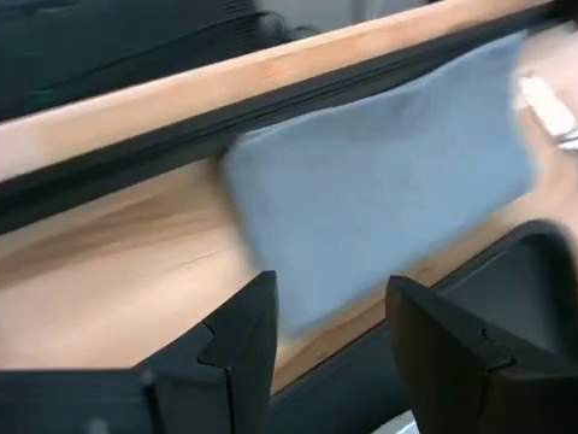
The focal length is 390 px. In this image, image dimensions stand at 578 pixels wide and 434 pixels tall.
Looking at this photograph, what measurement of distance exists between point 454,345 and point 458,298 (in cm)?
24.8

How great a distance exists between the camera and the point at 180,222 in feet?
0.652

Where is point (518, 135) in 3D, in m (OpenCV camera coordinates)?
(0.175, -0.062, 0.292)

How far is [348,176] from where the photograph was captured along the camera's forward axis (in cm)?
22.8

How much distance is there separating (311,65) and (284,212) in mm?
83

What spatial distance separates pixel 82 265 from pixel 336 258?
0.133 m

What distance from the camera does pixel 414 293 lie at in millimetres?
89

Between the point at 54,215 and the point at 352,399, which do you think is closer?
the point at 54,215

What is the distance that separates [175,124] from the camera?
17.9 centimetres

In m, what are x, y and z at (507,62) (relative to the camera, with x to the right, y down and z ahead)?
(0.154, -0.109, 0.269)

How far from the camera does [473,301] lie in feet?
0.980

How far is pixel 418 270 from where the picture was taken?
0.879 feet

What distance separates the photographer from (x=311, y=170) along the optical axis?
21.2 cm

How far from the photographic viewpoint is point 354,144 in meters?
0.225

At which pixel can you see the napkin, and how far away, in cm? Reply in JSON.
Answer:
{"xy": [378, 193], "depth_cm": 24.2}

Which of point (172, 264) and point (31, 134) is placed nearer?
point (31, 134)

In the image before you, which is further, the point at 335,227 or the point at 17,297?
the point at 335,227
